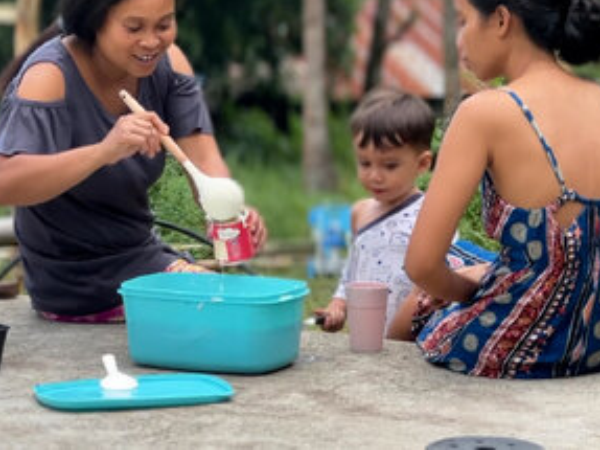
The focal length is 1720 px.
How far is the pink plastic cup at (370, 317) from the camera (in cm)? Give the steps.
Edges: (367, 282), (367, 353)
Physical span across the view ≈ 17.2 cm
Span in pixels = 353 − 282 = 71 px
Distance = focal length × physical span ÷ span in pixels = 1720 × 17.2 ÷ 71 = 416.7 cm
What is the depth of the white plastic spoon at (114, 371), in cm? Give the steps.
Edges: (111, 353), (111, 390)
Physical span across the view ≈ 7.8 cm
Span in pixels = 390 − 353 = 37 px
Distance = focal length × physical span ÷ span in pixels = 1720 × 7.8 ÷ 37 = 362.6 cm
